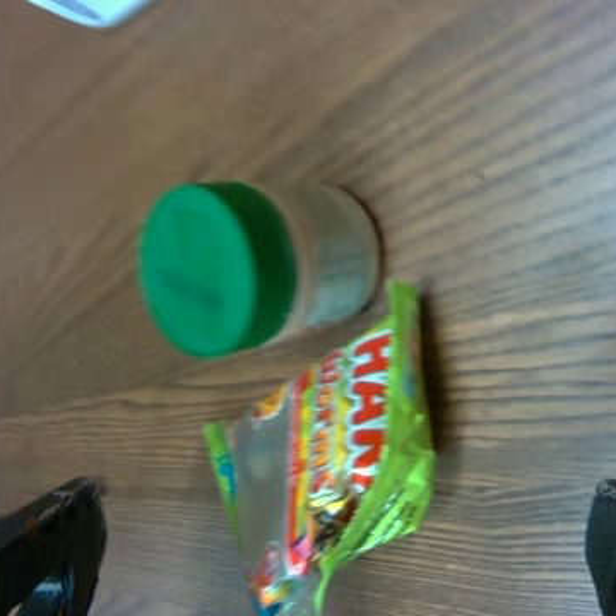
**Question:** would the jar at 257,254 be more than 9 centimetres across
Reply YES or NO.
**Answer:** NO

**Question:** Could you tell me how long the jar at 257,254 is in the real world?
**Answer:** The actual length of the jar at 257,254 is close to 10.1 centimetres.

